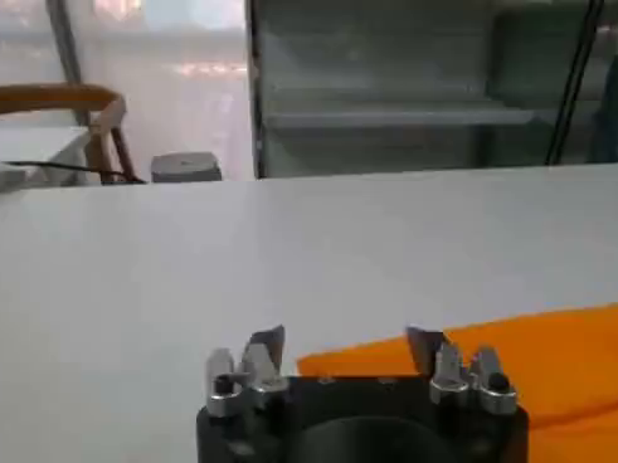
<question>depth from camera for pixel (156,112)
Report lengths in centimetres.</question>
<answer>175.2</answer>
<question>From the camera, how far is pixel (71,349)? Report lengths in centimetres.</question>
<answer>30.2</answer>
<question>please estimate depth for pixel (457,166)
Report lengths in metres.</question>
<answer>1.755</answer>
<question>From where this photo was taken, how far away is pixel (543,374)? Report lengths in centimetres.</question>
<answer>27.3</answer>
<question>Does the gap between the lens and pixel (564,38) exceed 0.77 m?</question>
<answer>Yes.</answer>
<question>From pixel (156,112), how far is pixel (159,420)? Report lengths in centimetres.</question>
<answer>171.1</answer>
